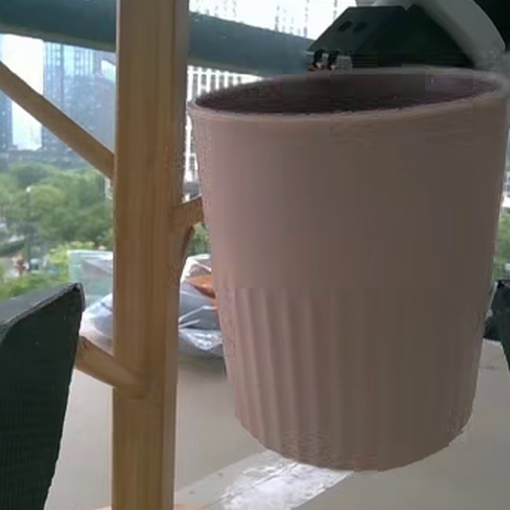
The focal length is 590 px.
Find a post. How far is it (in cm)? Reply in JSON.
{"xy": [153, 3], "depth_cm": 18.0}
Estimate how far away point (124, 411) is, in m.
0.222
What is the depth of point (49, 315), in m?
0.086
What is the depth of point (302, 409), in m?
0.132
